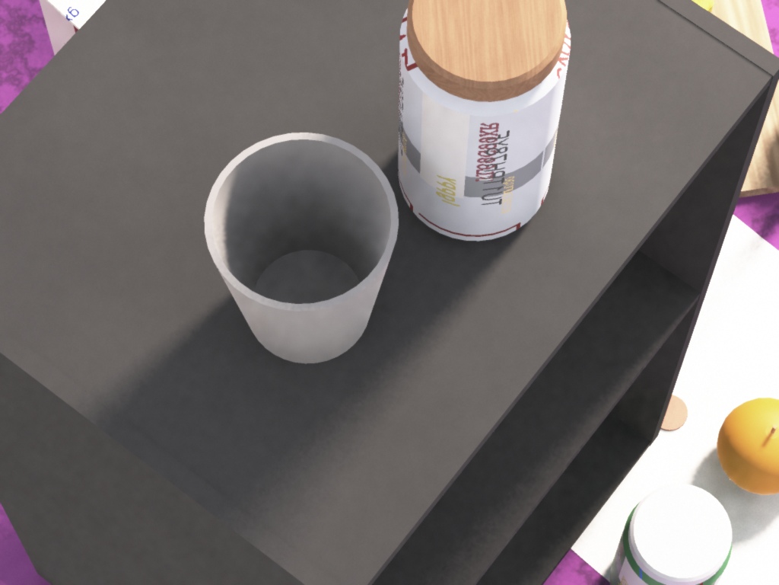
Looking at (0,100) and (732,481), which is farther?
(0,100)

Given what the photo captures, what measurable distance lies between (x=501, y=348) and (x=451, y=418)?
0.04 meters

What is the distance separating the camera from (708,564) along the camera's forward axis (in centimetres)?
140.1

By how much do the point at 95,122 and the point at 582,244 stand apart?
22.1 centimetres

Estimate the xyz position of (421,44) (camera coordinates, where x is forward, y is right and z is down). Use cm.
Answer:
(89.7, 1.2, -9.3)

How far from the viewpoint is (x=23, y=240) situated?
102.8cm

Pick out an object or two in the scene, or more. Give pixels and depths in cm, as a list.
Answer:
- jar (673, 539): 140.6 cm

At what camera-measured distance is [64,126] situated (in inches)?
41.24

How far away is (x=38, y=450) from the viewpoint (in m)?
1.14

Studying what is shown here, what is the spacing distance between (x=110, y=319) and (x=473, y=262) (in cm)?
15.7

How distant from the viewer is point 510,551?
1.51 metres

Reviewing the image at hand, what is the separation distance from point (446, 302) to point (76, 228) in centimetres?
16.4

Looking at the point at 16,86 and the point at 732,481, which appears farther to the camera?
the point at 16,86

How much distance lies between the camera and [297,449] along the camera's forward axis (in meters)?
0.99

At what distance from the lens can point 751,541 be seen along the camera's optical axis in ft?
5.01

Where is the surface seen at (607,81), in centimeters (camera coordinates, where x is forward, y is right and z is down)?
(105.6, 9.7, -9.4)

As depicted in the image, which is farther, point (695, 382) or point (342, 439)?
point (695, 382)

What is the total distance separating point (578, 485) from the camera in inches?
60.25
